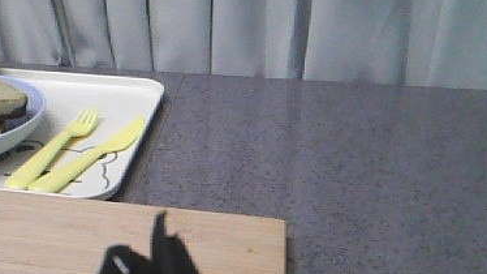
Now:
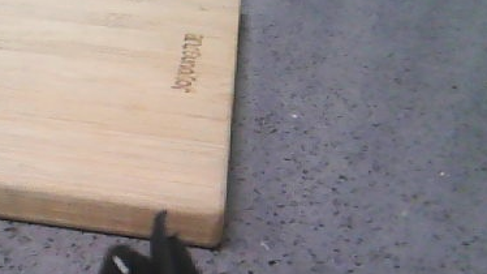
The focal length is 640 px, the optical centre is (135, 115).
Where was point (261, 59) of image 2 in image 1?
out of view
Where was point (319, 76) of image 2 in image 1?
out of view
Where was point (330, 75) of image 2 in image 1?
out of view
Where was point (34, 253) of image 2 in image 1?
out of view
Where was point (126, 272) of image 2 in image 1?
on the gripper
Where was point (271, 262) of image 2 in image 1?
out of view
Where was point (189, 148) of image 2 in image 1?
out of view
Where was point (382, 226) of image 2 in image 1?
out of view
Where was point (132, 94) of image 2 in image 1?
out of view
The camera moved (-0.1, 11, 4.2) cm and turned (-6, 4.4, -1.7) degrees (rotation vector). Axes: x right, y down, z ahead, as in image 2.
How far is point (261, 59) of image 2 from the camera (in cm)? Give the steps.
Same point in image 1: out of view, so can't triangulate
Estimated depth ≈ 36.8 cm
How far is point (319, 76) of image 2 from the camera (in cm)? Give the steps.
Same point in image 1: out of view, so can't triangulate
Estimated depth ≈ 35.4 cm
